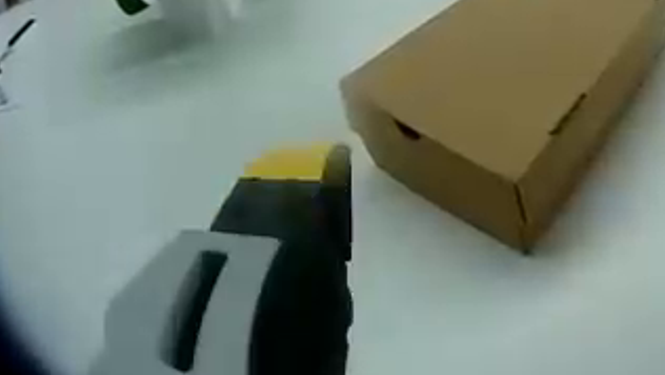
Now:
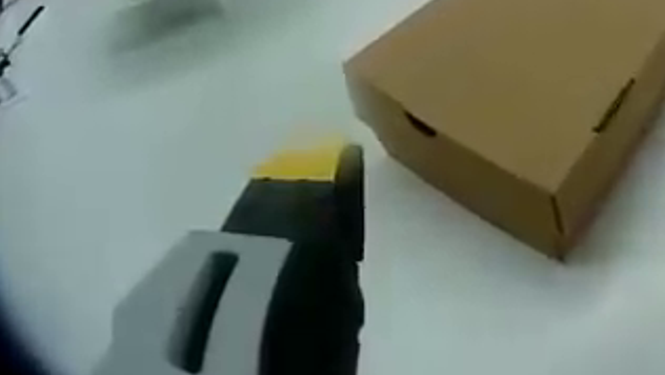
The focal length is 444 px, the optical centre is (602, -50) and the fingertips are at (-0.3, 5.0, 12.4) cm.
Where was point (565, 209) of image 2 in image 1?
[527, 201]
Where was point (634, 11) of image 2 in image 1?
[588, 39]
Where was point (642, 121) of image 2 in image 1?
[599, 133]
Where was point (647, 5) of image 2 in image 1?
[600, 34]
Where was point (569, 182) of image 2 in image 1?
[530, 175]
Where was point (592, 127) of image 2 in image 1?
[548, 131]
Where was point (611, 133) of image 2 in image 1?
[566, 139]
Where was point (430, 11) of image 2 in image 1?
[414, 38]
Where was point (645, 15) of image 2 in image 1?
[598, 42]
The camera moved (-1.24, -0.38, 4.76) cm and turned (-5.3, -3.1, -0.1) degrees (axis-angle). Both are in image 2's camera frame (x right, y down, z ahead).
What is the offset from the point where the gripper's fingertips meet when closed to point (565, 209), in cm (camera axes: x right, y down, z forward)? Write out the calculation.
In image 1: (527, 201)
Lens distortion: large, but it has little effect on this depth
Without the rotation = (527, 201) rotated by (5.3, 3.1, 0.1) degrees = (554, 148)
Shift in y = 148 - 209 = -61 px
Pixels from centre = 148 - (-50) = 198 px
Depth = (focal length * move down - pixels from centre * move ahead) / shift = (444 * (-0.38) - 198 * 4.76) / (-61) = (-168.72 - 942.48) / (-61) = -1111.2 / (-61) = 18.2 cm
Right of the camera: about -1.8 cm
Down from the camera: about 12.1 cm
From the fingertips = (right, down, depth) - fingertips = (-1.8, 12.1, 18.2) - (-0.3, 5.0, 12.4) = (-1.5, 7.1, 5.8) cm
Would closing now pinch that exact spot? no
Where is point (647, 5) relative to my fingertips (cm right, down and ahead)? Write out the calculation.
In image 1: (600, 34)
Lens distortion: small
Without the rotation = (600, 34) rotated by (5.3, 3.1, 0.1) degrees = (624, -8)
Shift in x = 624 - 647 = -23 px
Pixels from centre = 624 - 602 = 22 px
Depth = (focal length * move right - pixels from centre * move ahead) / shift = (444 * (-1.24) - 22 * 4.76) / (-23) = (-550.56 - 104.72) / (-23) = -655.28 / (-23) = 28.5 cm
Right of the camera = (x - centre x) * depth / focal length = (647 - 602) * 28.5 / 444 = 2.9 cm
Down from the camera = (y - centre y) * depth / focal length = (5 - (-50)) * 28.5 / 444 = 3.5 cm
From the fingertips = (right, down, depth) - fingertips = (2.9, 3.5, 28.5) - (-0.3, 5.0, 12.4) = (3.2, -1.5, 16.1) cm
Would closing now pinch that exact spot? no
